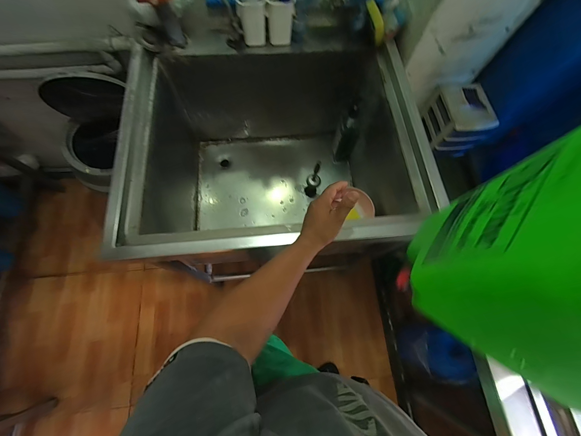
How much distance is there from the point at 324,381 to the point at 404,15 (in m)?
0.891

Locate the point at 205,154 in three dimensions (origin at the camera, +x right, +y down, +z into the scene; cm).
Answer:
(-36.2, -26.8, 106.6)

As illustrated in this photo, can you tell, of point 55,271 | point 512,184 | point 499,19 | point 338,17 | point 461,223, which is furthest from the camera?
point 55,271

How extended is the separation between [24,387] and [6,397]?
57 mm

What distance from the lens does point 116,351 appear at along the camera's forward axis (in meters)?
1.235

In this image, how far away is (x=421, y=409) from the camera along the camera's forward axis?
1.066m

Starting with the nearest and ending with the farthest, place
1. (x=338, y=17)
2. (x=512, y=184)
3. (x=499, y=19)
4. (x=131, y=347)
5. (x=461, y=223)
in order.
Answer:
(x=512, y=184), (x=461, y=223), (x=499, y=19), (x=338, y=17), (x=131, y=347)

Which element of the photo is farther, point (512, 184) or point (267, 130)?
point (267, 130)

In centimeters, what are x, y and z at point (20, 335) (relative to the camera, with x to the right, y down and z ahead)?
(-132.4, 57.7, 123.2)

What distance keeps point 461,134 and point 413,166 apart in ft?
1.093

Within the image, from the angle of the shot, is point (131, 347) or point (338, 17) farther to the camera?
point (131, 347)

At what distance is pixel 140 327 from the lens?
1284 millimetres

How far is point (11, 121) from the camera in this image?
3.905ft

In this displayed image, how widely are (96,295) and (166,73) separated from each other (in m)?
1.250

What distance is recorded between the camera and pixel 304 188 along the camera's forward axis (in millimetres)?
1027

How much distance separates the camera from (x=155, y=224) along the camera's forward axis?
0.615 meters

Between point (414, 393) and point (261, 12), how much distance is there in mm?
1660

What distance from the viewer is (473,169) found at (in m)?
0.892

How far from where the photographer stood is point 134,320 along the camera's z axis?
129.8 cm

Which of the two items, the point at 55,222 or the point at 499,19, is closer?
the point at 499,19

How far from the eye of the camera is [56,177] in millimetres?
1488

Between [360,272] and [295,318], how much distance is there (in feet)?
1.382

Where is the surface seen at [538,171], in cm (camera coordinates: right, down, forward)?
(20.5, -3.8, 20.7)
